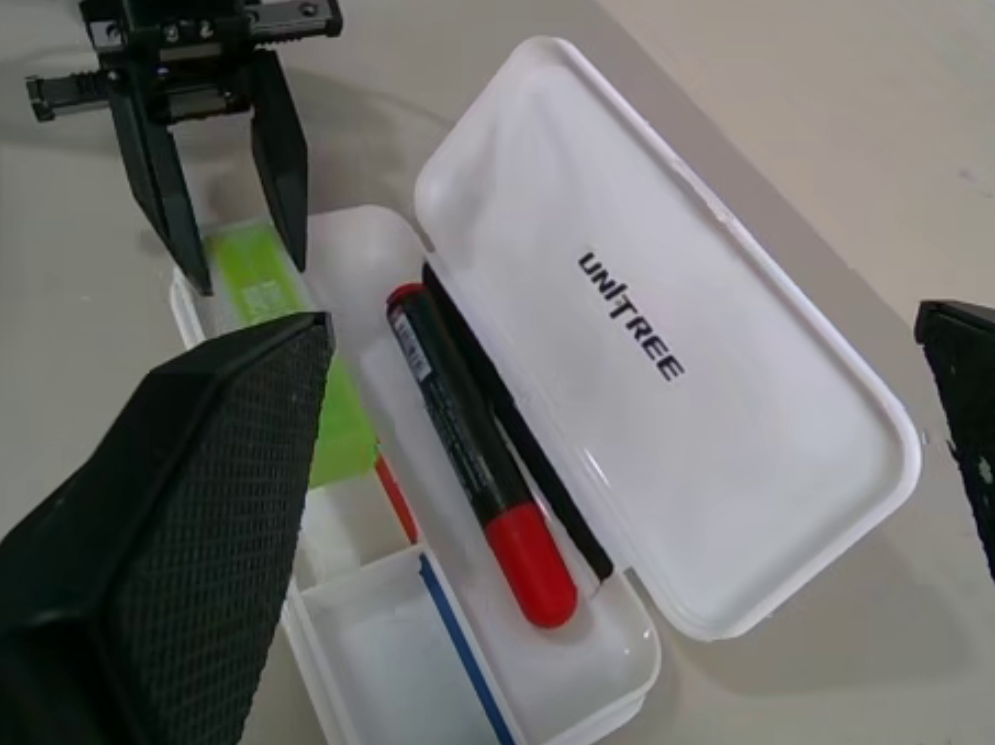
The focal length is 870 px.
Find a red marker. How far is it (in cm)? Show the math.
Pixel: (515, 526)
Opposite edges: (456, 468), (503, 445)
Size in the image = √((503 − 456)² + (468 − 445)²) = 52 px
Actual size ≈ 1.6 cm
Distance = focal length × actual size ÷ size in the image = 870 × 1.6 ÷ 52 = 26.8 cm
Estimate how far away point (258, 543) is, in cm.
7.8
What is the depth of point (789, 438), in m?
0.219
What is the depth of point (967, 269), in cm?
40.3
